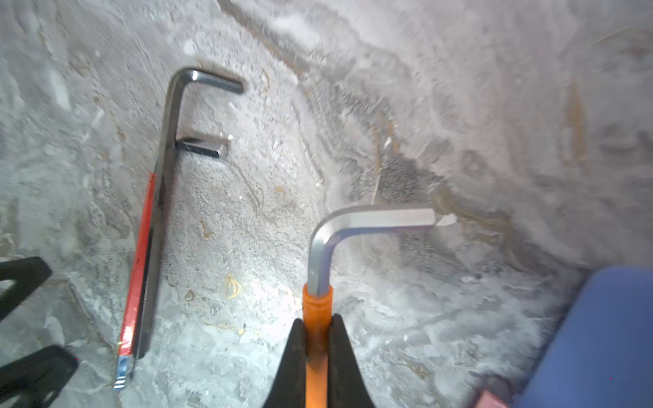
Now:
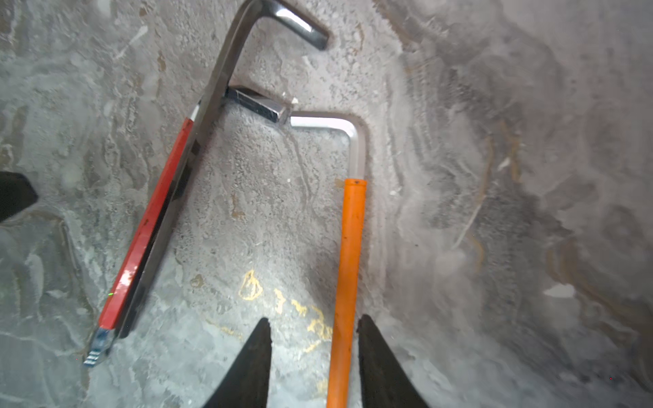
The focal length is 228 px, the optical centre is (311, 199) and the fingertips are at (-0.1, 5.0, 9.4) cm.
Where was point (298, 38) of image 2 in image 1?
[221, 90]
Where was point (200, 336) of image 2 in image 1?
[202, 338]
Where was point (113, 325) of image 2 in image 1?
[130, 351]
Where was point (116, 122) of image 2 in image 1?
[95, 190]
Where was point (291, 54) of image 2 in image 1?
[219, 103]
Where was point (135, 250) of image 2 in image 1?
[134, 286]
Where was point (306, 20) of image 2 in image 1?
[221, 77]
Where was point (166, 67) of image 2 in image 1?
[125, 137]
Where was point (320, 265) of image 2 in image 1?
[279, 253]
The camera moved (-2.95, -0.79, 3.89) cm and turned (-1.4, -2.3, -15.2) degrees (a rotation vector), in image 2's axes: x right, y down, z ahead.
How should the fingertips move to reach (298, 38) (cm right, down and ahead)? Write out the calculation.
Same point in image 1: (221, 90)
Lens distortion: small
Without the rotation = (221, 90) rotated by (1.4, 2.3, 15.2) degrees = (262, 66)
Shift in x = 262 - 298 = -36 px
Pixels from centre = 262 - 311 = -49 px
Depth = (focal length * move right - pixels from centre * move ahead) / shift = (228 * (-2.95) - (-49) * 3.89) / (-36) = (-672.6 - (-190.61)) / (-36) = -481.99 / (-36) = 13.4 cm
Right of the camera ~ -0.7 cm
Down from the camera ~ -8.9 cm
Offset = (right, down, depth) - fingertips = (-0.7, -8.9, 13.4) - (-0.1, 5.0, 9.4) = (-0.6, -13.9, 4.0) cm
Between the fingers? no
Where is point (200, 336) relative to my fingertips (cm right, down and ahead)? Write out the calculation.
Same point in image 1: (202, 338)
Lens distortion: small
Without the rotation = (202, 338) rotated by (1.4, 2.3, 15.2) degrees = (184, 297)
Shift in y = 297 - 336 = -39 px
Pixels from centre = 297 - 199 = 98 px
Depth = (focal length * move down - pixels from centre * move ahead) / shift = (228 * (-0.79) - 98 * 3.89) / (-39) = (-180.12 - 381.22) / (-39) = -561.34 / (-39) = 14.4 cm
Right of the camera ~ -7.0 cm
Down from the camera ~ 8.1 cm
Offset = (right, down, depth) - fingertips = (-7.0, 8.1, 14.4) - (-0.1, 5.0, 9.4) = (-6.9, 3.1, 5.0) cm
Between the fingers? no
